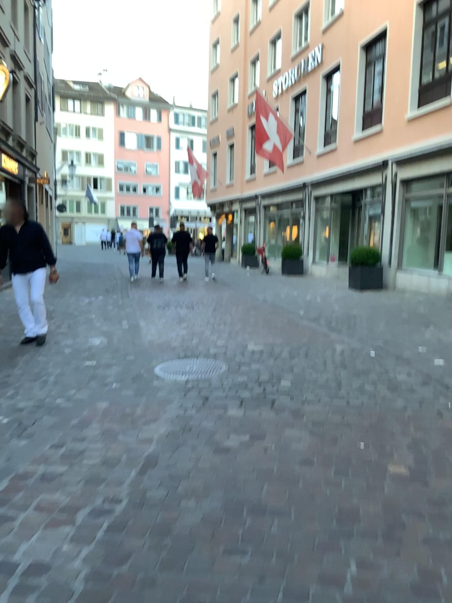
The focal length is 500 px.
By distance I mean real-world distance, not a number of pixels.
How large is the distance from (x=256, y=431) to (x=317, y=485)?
786 mm

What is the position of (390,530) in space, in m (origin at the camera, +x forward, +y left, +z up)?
(2.19, -0.72, -1.02)

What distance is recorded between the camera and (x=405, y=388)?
4.41m

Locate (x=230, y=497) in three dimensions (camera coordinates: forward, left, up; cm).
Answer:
(243, -3, -98)

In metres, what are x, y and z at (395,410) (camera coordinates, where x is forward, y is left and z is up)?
(3.84, -1.30, -0.88)

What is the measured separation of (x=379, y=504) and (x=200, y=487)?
2.86 feet

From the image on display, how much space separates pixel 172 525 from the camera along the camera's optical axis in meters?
2.18

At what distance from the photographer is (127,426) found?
132 inches

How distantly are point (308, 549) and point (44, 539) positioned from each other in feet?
3.54

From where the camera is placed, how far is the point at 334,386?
445 cm

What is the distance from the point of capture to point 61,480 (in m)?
2.59

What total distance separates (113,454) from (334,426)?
150 cm

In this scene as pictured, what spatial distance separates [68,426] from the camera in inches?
132

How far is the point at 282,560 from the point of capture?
6.39 feet

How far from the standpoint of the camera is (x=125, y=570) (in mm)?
1875

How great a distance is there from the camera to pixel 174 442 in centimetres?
309
